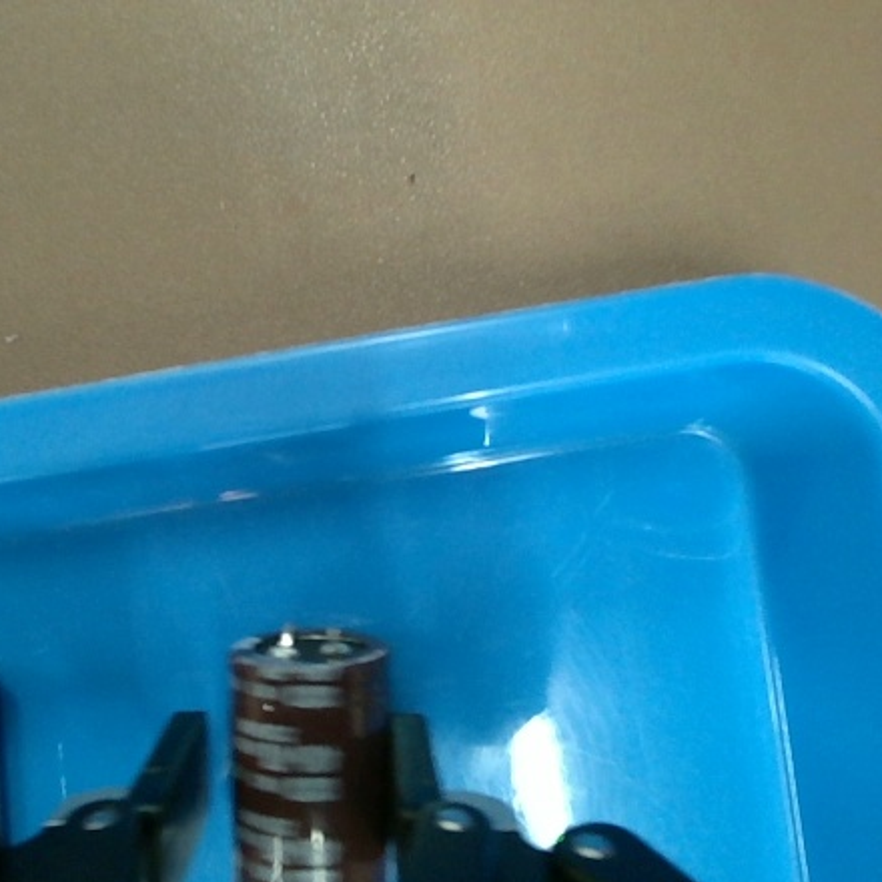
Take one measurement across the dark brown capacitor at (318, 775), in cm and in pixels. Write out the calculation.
Actual size ~ 2.7 cm
Edges: (235, 775), (387, 775)
Apparent size = 387 - 235 = 152 px
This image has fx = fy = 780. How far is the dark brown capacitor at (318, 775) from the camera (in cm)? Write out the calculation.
Depth = focal length * actual size / apparent size = 780 * 2.7 / 152 = 13.9 cm
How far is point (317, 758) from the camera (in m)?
0.133
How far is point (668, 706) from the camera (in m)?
0.159
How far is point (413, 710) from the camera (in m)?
0.161
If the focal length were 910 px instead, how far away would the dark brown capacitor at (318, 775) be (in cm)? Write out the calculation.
Depth = focal length * actual size / apparent size = 910 * 2.7 / 152 = 16.2 cm
